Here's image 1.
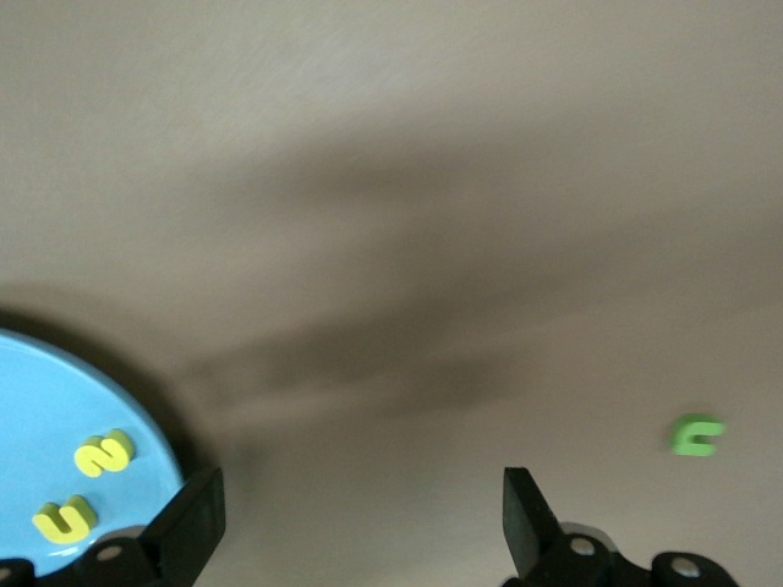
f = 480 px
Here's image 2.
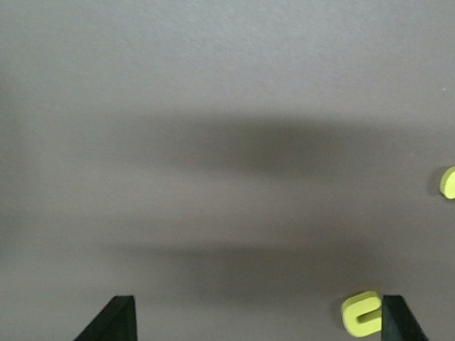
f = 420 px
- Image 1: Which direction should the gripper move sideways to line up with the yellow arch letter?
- left
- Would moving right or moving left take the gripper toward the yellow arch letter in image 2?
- right
